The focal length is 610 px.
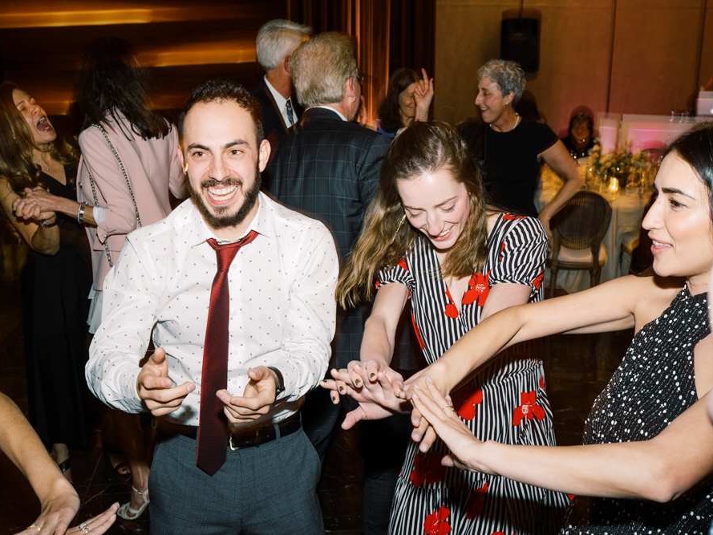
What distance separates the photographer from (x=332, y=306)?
5.33 ft

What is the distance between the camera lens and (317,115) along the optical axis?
2.50m

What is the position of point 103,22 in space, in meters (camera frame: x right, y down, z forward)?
(-3.07, -2.97, 7.40)

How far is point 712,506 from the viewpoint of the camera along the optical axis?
113 centimetres

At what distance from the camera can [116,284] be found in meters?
1.49

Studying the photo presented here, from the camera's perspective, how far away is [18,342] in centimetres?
456

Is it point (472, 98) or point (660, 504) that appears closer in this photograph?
point (660, 504)

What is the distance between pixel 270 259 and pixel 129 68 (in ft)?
4.22

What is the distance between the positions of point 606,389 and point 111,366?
1.13 m

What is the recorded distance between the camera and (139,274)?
149 cm

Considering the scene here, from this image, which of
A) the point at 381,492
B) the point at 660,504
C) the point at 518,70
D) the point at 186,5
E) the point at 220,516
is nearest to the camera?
the point at 660,504

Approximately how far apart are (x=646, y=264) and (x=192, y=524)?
142 inches

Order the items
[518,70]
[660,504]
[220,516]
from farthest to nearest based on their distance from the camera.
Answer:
1. [518,70]
2. [220,516]
3. [660,504]

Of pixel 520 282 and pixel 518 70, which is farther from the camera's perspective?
pixel 518 70

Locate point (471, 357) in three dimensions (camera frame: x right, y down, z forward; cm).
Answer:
(28, 22, 148)

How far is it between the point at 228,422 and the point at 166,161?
1442 mm

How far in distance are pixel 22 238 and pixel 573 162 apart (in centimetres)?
307

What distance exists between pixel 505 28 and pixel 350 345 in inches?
266

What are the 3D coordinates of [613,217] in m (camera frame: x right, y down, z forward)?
(1.98, -0.38, 4.69)

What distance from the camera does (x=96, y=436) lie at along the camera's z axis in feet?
10.9

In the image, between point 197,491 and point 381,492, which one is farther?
point 381,492

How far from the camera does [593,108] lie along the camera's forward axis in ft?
28.3

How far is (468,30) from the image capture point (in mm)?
8081
